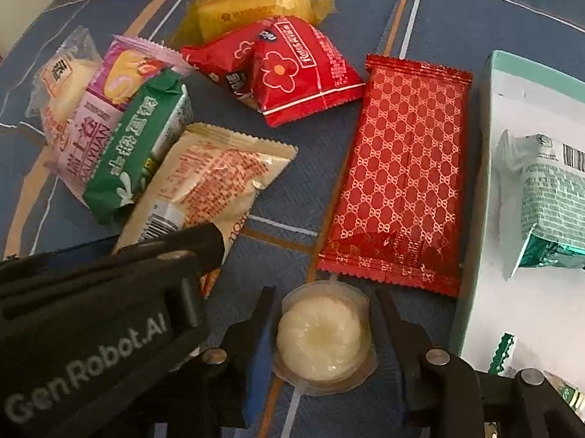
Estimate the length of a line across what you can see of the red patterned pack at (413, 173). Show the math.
Physical size ≈ 5.3 cm
Endpoints: (350, 161), (462, 184)
Size in the image = √((462 - 350)² + (184 - 161)²) = 114 px
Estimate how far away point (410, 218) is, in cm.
13.3
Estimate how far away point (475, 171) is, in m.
0.143
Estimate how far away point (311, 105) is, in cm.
14.0
